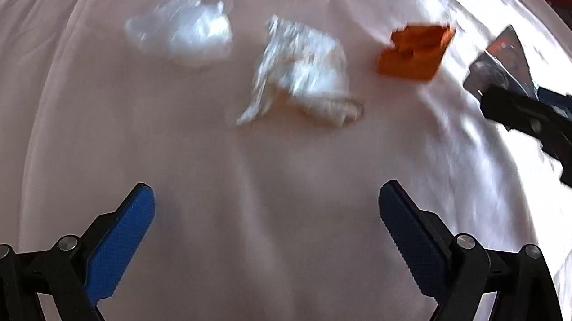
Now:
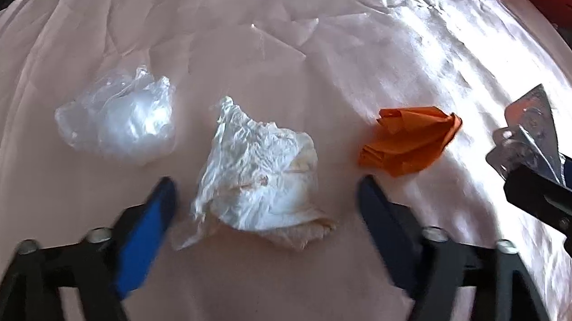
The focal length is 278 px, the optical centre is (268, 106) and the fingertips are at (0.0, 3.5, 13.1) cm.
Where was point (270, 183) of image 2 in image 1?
[315, 62]
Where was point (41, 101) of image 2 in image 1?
[93, 34]
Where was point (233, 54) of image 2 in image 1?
out of view
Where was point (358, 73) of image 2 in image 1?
[373, 13]
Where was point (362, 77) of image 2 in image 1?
[376, 16]
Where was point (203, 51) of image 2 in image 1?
out of view
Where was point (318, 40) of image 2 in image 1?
out of view
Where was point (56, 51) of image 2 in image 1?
out of view
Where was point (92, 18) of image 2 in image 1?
out of view
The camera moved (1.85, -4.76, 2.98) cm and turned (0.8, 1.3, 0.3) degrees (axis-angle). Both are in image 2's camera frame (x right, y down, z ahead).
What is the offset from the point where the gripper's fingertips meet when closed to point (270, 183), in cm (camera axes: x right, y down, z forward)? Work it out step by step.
In image 1: (315, 62)
Lens distortion: small
With the camera's turn undone = (315, 62) rotated by (-0.8, -1.3, -0.3) degrees = (308, 66)
Shift in y = 66 - 183 = -117 px
Pixels from centre = 66 - 106 = -40 px
Depth = (focal length × move down - pixels from centre × move ahead) / shift = (278 × (-4.76) - (-40) × 2.98) / (-117) = (-1323.28 - (-119.2)) / (-117) = -1204.08 / (-117) = 10.3 cm
Right of the camera = (x - centre x) × depth / focal length = (270 - 268) × 10.3 / 278 = 0.1 cm
Down from the camera = (y - centre y) × depth / focal length = (183 - 106) × 10.3 / 278 = 2.9 cm
Offset = (right, down, depth) - fingertips = (0.1, 2.9, 10.3) - (0.0, 3.5, 13.1) = (0.1, -0.6, -2.8) cm
Is that point where the fingertips would close? maybe
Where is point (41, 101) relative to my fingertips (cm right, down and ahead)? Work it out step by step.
In image 1: (93, 34)
Lens distortion: too large to triangulate
Depth ≈ 14.3 cm
Right of the camera ≈ -15.6 cm
Down from the camera ≈ -0.4 cm
Offset = (right, down, depth) - fingertips = (-15.6, -0.4, 14.3) - (0.0, 3.5, 13.1) = (-15.6, -3.9, 1.2) cm
Is that point where the fingertips would close? no
